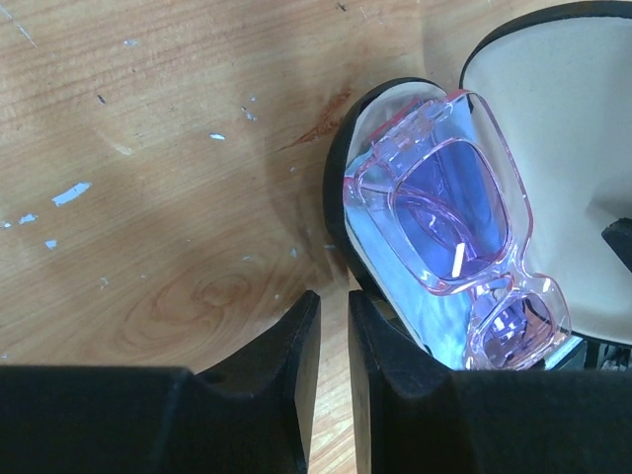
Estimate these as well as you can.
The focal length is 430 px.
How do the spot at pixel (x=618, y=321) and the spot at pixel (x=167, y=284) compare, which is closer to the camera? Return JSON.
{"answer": "spot at pixel (x=167, y=284)"}
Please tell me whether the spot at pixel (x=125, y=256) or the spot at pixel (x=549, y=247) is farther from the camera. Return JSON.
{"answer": "spot at pixel (x=549, y=247)"}
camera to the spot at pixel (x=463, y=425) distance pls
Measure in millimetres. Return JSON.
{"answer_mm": 32}
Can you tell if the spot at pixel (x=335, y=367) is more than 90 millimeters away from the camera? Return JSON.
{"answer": true}
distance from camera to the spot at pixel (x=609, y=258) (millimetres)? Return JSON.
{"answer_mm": 146}
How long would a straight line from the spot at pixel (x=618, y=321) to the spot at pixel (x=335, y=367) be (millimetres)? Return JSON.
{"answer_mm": 111}
